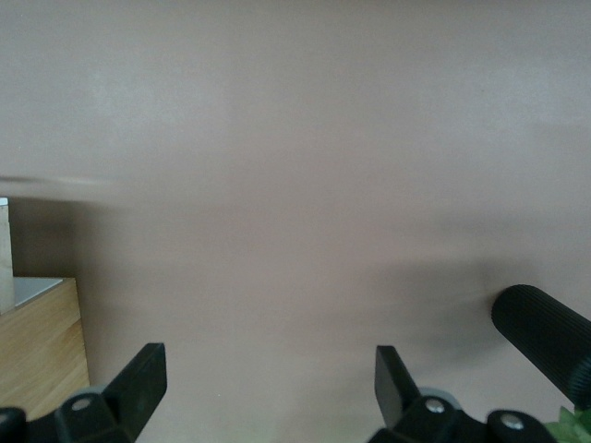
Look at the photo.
1. Length of the straight line joining the surface at column 392, row 221 and the black ribbed cylinder near column 540, row 325? A rough figure will do. Reply in plain English.
approx 25cm
2. What's the camera depth reading for the box near column 37, row 351? A rough figure will do. Reply in plain English.
Somewhere near 51cm.
3. whats closer to the camera the surface at column 293, row 420 or the black ribbed cylinder near column 540, row 325
Reply in plain English.
The black ribbed cylinder near column 540, row 325, I think.
